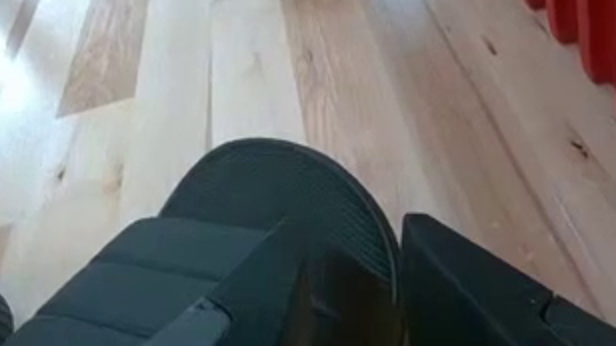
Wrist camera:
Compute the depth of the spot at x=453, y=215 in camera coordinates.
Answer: The spot at x=453, y=215 appears at a camera distance of 24.5cm.
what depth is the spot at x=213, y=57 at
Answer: The spot at x=213, y=57 has a depth from the camera of 36.3cm.
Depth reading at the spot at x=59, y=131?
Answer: The spot at x=59, y=131 sits 34.7cm from the camera.
